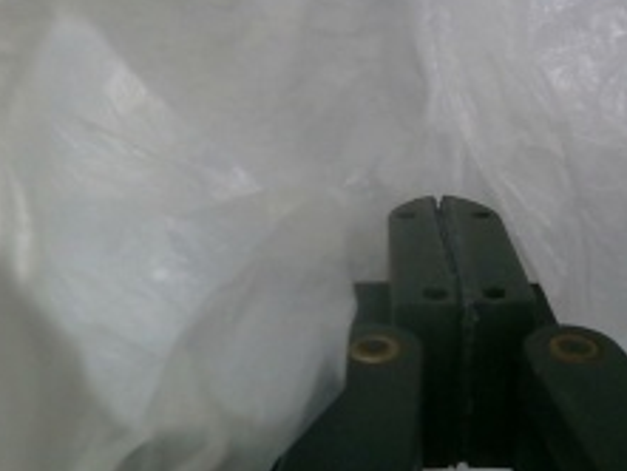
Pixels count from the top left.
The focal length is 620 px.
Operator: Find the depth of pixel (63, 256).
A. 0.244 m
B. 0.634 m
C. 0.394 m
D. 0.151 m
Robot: D.
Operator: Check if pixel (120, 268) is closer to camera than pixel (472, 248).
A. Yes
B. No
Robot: B.
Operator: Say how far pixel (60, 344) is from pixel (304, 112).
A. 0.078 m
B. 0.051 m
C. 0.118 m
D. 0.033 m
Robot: A.
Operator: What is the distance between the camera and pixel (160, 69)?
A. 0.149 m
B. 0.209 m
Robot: A.
